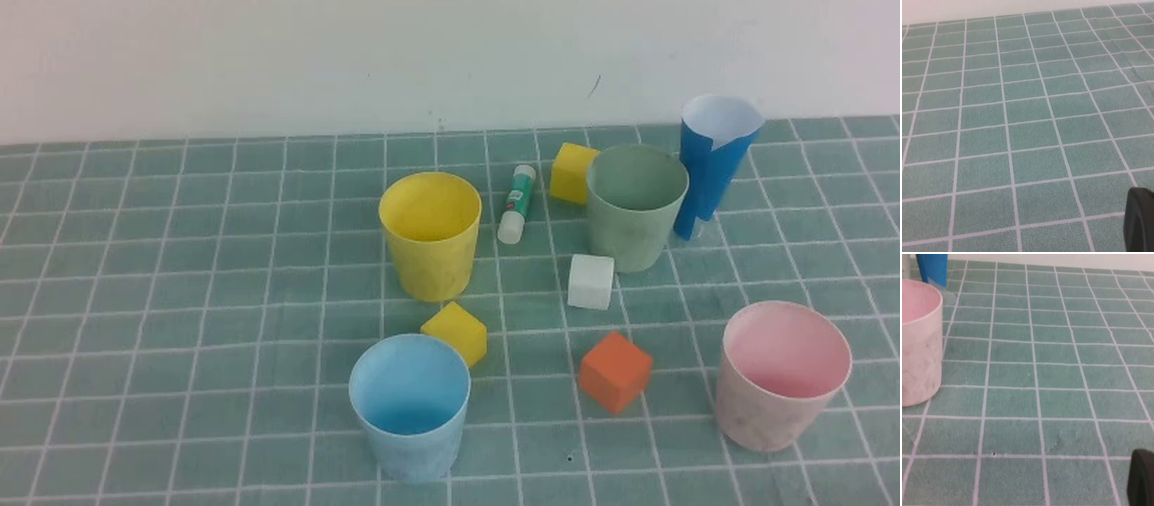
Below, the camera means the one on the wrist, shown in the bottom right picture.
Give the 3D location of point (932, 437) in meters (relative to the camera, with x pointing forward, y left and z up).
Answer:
(0.251, 0.076, -0.046)

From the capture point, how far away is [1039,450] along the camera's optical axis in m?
0.249

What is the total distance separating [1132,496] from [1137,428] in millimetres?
177

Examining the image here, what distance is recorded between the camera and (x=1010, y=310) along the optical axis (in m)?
0.430

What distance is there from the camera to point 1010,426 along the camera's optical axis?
0.266 meters

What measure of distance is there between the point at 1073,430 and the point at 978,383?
102mm

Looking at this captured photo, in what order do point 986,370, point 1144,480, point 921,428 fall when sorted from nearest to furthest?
point 1144,480
point 921,428
point 986,370

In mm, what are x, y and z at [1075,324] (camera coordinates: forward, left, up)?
(413, -61, 72)

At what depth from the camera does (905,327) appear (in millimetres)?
215

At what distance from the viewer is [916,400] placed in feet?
0.884

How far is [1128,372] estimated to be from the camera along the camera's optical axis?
0.340 m

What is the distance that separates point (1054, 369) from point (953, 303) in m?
0.183

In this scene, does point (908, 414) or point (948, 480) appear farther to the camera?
point (908, 414)

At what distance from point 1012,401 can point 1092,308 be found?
0.748 feet

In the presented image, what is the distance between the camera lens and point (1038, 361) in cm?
34.2

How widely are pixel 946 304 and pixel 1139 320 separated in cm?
26.0

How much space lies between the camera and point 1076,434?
0.265 metres

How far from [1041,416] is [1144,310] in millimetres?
267

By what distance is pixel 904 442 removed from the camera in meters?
0.245

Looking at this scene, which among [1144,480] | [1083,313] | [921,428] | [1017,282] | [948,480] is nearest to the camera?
[1144,480]

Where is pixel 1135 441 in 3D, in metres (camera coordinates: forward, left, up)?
(0.265, -0.089, -0.051)

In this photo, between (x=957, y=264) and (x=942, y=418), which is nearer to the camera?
(x=942, y=418)

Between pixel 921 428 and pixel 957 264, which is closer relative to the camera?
pixel 921 428
